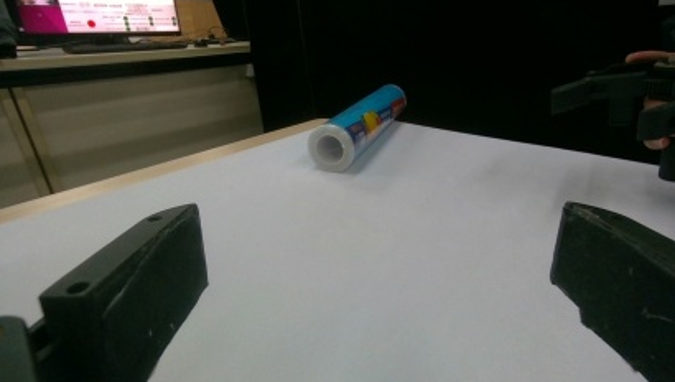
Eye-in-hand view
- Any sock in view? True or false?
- False.
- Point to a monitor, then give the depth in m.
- <96, 13>, 1.465 metres
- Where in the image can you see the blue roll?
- <356, 125>
